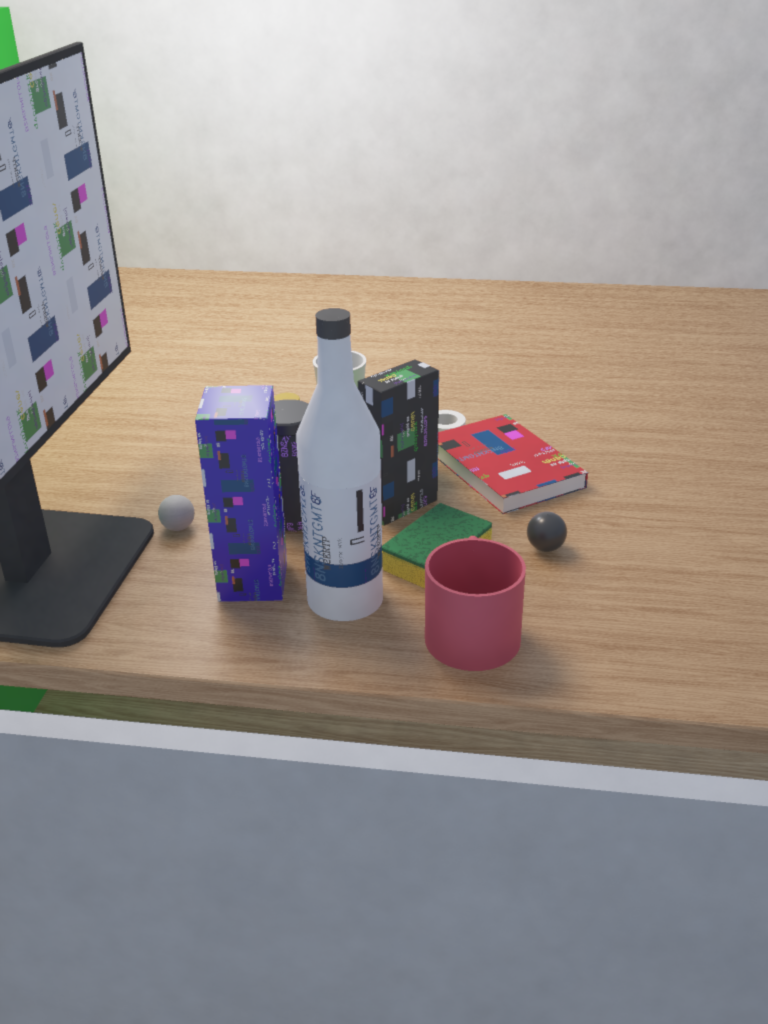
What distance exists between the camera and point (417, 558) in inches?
41.45

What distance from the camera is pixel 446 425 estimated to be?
1.32 metres

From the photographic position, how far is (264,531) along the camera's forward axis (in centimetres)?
100.3

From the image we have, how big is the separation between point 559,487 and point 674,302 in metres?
0.66

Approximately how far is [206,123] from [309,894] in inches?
55.09

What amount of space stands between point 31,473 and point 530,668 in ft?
1.74

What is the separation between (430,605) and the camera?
0.95 metres

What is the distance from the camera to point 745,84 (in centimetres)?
159.7

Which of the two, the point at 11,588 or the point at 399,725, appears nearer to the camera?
the point at 11,588

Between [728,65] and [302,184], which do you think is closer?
[728,65]

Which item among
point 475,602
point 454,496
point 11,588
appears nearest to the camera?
point 475,602

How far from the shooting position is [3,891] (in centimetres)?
75.8

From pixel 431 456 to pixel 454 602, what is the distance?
0.28 metres

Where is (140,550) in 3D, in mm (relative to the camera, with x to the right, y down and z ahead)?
(-260, 41, 1115)

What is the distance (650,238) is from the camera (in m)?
1.74

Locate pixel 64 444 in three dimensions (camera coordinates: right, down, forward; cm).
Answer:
(-40.8, -8.6, 133.4)

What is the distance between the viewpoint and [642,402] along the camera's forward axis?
1408 millimetres
